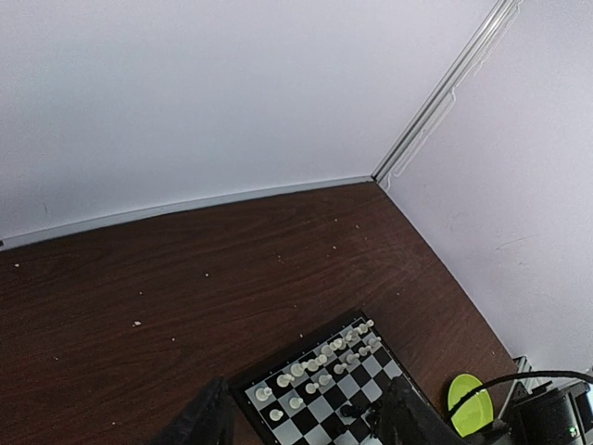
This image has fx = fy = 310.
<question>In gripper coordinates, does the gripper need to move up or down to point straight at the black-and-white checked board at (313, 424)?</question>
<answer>down</answer>
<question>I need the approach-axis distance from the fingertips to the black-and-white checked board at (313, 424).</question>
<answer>17.0 centimetres</answer>
